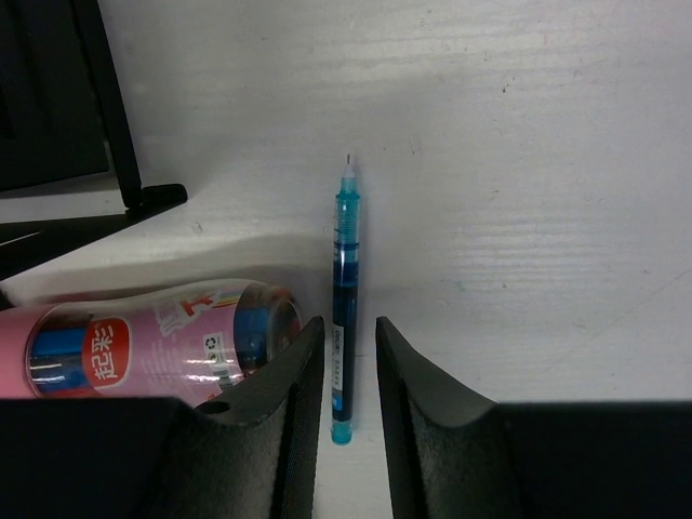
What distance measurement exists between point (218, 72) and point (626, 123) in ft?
0.458

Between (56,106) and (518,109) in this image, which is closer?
(56,106)

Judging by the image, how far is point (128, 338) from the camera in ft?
0.469

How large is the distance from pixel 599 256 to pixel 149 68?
176 millimetres

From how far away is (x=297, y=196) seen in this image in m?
0.160

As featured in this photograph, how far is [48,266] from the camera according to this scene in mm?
182

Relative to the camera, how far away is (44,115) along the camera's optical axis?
11.2cm

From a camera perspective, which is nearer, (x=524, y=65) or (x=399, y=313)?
(x=524, y=65)

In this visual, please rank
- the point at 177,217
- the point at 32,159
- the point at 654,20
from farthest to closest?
the point at 177,217
the point at 654,20
the point at 32,159

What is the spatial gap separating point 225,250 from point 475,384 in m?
0.117

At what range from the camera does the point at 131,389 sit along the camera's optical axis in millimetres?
145

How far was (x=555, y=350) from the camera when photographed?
170mm

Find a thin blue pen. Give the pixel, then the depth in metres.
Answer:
(346, 281), 0.161 metres

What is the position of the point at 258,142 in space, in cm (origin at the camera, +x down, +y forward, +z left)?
(-4.5, 15.5, 3.5)

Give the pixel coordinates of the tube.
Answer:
(142,341)

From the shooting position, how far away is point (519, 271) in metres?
0.160

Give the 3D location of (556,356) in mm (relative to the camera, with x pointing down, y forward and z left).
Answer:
(36, 170, -81)

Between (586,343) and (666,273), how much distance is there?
3.8 cm

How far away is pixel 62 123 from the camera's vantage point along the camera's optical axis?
0.117m
